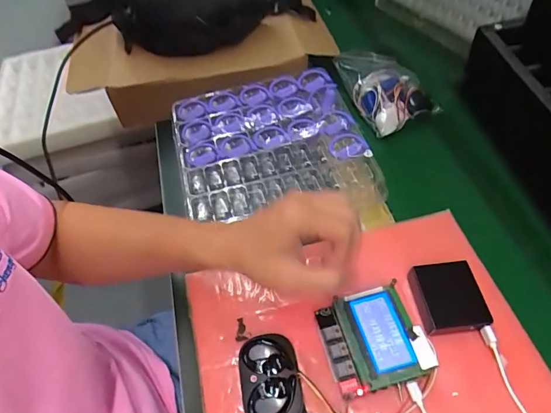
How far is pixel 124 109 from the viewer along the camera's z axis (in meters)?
0.615

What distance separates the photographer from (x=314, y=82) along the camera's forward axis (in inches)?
22.96

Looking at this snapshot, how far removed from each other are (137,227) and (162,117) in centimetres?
26.8

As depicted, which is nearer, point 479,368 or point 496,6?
point 479,368

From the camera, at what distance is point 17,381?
0.297 metres

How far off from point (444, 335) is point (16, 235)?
0.434 meters

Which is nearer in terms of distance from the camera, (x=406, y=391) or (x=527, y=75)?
(x=406, y=391)

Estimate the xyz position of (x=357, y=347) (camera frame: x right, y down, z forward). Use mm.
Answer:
(82, 141, 392)

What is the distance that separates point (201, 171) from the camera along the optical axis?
1.722ft

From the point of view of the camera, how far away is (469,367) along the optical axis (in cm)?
40.2

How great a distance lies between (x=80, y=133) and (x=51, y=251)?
62.9 centimetres

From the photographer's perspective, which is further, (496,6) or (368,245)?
(496,6)

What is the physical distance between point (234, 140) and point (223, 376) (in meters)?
0.298

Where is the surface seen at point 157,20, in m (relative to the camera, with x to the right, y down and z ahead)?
(-0.186, -0.291, 0.617)

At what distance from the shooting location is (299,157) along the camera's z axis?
54.7 cm

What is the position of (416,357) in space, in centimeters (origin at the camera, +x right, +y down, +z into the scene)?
(13.3, 14.2, 37.1)

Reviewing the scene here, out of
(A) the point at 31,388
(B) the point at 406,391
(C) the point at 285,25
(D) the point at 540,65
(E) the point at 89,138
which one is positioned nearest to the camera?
(A) the point at 31,388

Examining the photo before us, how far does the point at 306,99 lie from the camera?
566 millimetres

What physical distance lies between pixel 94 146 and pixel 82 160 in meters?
0.055

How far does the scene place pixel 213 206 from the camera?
50.6cm

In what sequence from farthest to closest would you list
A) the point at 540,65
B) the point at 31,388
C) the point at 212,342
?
1. the point at 540,65
2. the point at 212,342
3. the point at 31,388

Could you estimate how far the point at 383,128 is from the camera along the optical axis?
1.945 ft

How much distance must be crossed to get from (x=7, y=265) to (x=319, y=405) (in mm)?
302
